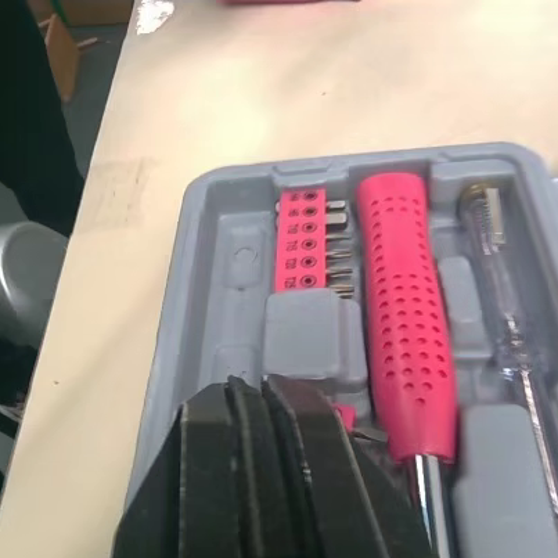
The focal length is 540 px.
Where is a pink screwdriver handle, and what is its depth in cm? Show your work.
Pixel: (411, 353)
Endpoints: (369, 324), (443, 314)
Size in the image = √((443 - 369)² + (324 - 314)²) = 75 px
Physical size ≈ 2.0 cm
Distance from the camera = focal length · physical size / size in the image = 540 · 2.0 / 75 = 14.4 cm
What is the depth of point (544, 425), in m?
0.13
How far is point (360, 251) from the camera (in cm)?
17.8
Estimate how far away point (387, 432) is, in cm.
14.0
